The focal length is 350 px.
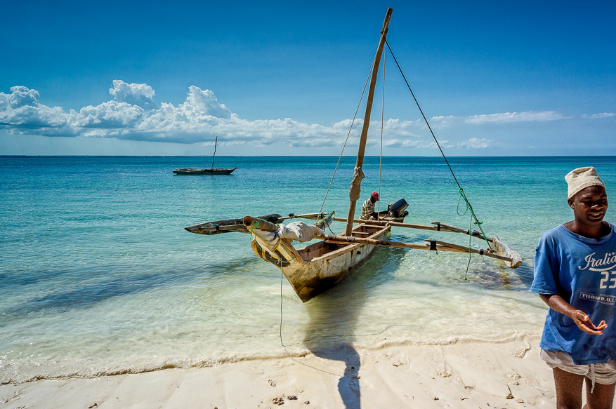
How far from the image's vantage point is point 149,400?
3.53 metres

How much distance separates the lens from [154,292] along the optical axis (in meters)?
6.99

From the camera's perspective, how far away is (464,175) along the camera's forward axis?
53.6 meters

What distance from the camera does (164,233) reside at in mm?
12616

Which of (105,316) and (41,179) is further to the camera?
(41,179)

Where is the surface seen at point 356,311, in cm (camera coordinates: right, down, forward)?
(80, 176, 573)

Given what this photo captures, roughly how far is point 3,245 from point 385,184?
3118 centimetres

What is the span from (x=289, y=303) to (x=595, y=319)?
191 inches

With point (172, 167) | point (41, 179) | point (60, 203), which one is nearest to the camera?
point (60, 203)

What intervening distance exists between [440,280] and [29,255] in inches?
413

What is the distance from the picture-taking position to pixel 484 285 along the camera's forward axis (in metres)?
6.96

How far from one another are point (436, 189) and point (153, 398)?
97.0ft

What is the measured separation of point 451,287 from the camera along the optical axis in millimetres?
6886

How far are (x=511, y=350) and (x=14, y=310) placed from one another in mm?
7694

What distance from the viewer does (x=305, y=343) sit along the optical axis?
15.4ft

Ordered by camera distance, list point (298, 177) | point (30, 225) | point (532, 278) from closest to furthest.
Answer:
point (532, 278) → point (30, 225) → point (298, 177)

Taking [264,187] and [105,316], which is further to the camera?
[264,187]

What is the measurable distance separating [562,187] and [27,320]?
35.5 meters

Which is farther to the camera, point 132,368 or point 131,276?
point 131,276

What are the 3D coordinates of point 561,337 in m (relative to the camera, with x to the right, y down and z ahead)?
(1.41, 0.74, 1.90)

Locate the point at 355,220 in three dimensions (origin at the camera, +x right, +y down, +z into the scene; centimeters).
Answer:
(126, 43, 932)

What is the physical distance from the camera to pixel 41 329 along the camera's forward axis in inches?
216

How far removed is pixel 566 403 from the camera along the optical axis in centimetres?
200
